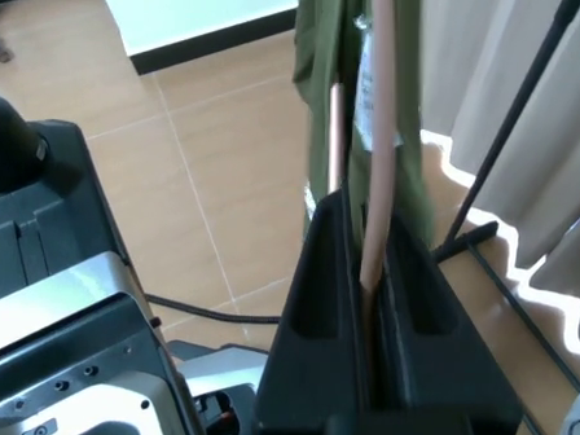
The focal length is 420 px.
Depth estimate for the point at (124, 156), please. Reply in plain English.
The point at (124, 156) is at a depth of 1.49 meters.
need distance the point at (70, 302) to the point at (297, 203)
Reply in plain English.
A straight line from the point at (70, 302) to the point at (297, 203) would be 0.95 meters long.
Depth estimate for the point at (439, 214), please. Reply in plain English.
The z-distance from the camera to the point at (439, 214) is 1.23 meters.
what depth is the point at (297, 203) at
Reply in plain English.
In this image, the depth of the point at (297, 203) is roughly 1.31 meters.
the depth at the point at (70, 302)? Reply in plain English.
The z-distance from the camera to the point at (70, 302) is 0.39 meters.
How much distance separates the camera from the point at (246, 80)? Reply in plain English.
The point at (246, 80) sits 1.61 meters from the camera.
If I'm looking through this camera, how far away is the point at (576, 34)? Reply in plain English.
Measured from the camera, the point at (576, 34) is 0.73 meters away.
